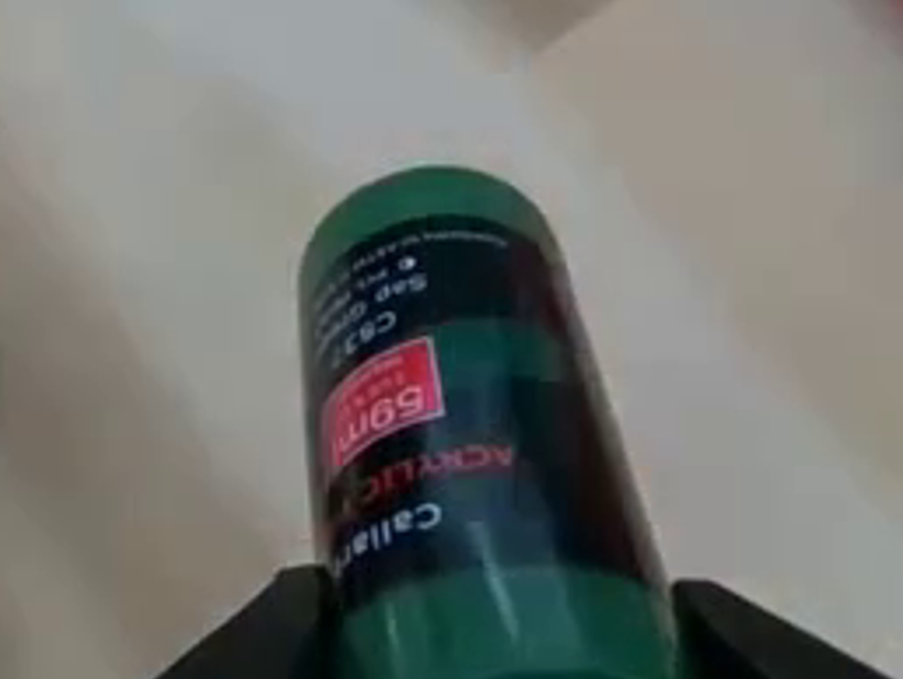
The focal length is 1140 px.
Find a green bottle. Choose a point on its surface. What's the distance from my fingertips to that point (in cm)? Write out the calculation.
Where the fingertips would meet: at (515, 626), depth ≈ 10.9 cm
Green bottle: at (505, 635), depth ≈ 8.2 cm
Forward = object depth - fingertip depth = 8.2 - 10.9 = -2.7 cm
Right of the fingertips ≈ -0.3 cm
Down from the fingertips ≈ -0.4 cm
Total distance = √(forward² + right² + down²) = √((-2.7)² + (-0.3)² + (-0.4)²) = 2.7 cm
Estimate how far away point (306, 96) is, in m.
0.237
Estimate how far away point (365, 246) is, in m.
0.118
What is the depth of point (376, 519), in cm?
9.4
